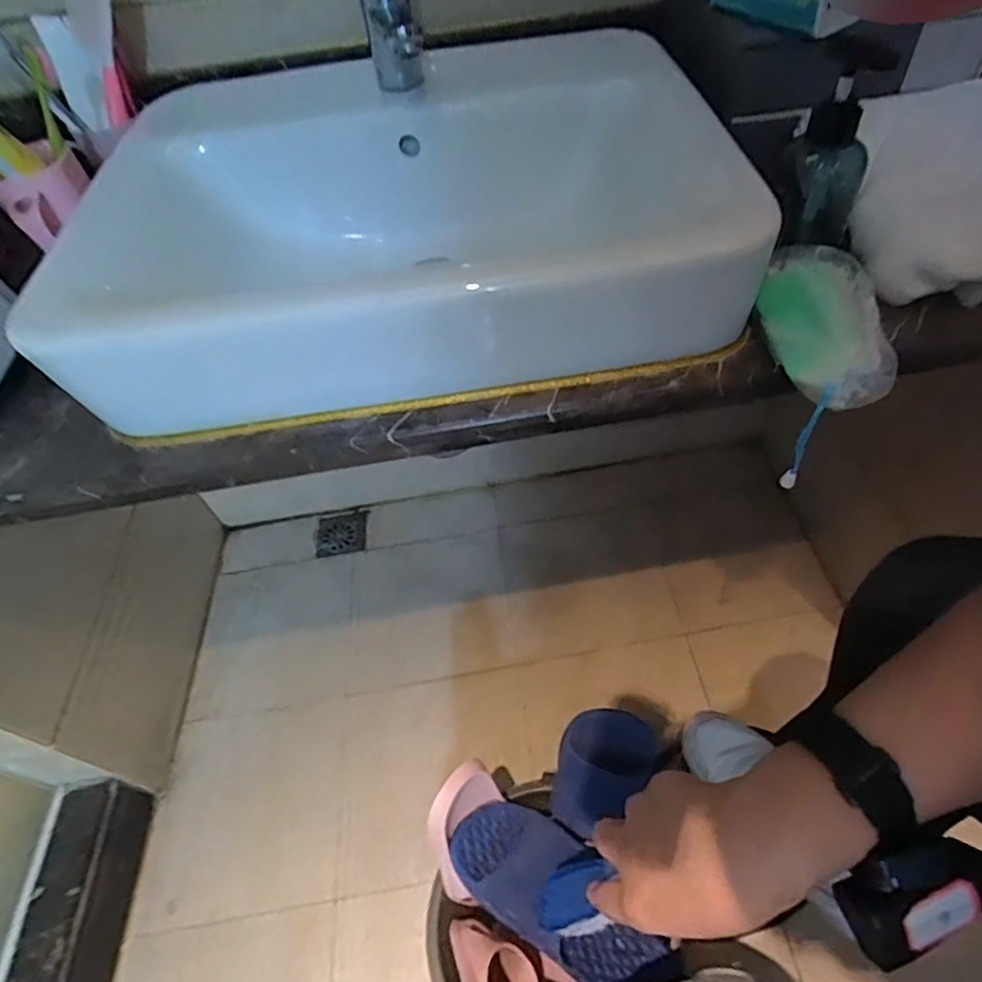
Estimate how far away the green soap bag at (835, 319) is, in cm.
45.4
